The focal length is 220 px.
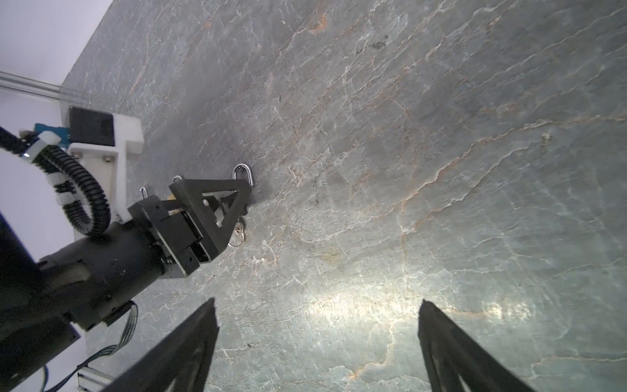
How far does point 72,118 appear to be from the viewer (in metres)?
0.160

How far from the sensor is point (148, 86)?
378 millimetres

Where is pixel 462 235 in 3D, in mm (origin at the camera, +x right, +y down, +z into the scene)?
(107, 33, 163)

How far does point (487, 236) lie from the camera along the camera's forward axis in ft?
0.511

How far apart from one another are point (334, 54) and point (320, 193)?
12.5 cm

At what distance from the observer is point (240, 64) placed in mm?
269

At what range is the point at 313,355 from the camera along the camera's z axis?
0.227 meters

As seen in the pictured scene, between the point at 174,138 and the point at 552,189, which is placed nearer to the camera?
the point at 552,189

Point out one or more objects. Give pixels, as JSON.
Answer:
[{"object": "key ring", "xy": [237, 234]}]

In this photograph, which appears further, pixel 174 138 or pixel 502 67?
pixel 174 138

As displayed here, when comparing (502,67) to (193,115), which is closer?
(502,67)

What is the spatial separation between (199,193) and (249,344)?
0.196 m

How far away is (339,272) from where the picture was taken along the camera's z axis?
21.0 centimetres

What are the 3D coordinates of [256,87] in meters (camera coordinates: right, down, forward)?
(-0.071, -0.111, 0.257)

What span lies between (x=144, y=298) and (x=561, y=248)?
1.832 ft

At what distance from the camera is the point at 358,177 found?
20.0 centimetres

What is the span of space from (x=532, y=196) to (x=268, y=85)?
0.821 ft

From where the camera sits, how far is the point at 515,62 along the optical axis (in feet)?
0.480
